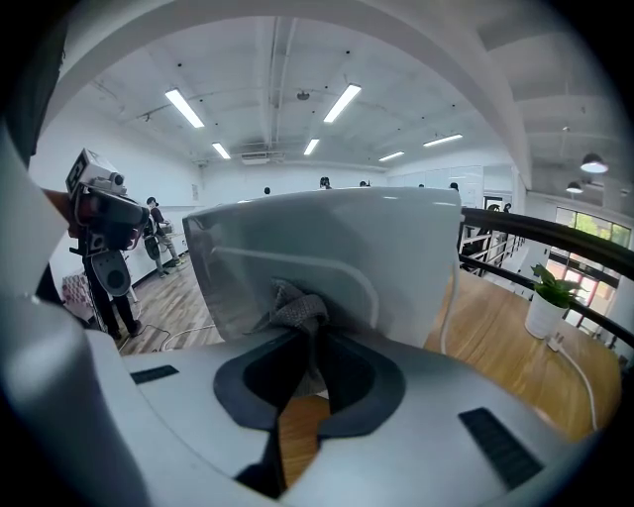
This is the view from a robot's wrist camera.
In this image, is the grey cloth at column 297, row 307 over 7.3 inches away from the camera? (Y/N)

N

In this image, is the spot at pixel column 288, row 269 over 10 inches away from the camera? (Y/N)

N

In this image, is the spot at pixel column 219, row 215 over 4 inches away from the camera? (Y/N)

Y

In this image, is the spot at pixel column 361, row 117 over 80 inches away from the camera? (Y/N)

Y

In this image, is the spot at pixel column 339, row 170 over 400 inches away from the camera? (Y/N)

N

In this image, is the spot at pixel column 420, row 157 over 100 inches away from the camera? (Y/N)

Y

